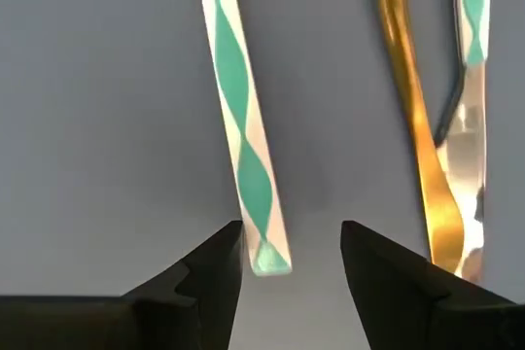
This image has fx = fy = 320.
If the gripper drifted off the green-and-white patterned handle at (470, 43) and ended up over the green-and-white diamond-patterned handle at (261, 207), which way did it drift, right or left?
Left.
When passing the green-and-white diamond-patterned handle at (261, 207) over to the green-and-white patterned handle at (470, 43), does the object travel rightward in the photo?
Yes.
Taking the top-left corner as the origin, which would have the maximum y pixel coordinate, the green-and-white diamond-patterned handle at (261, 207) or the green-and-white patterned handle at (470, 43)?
The green-and-white diamond-patterned handle.
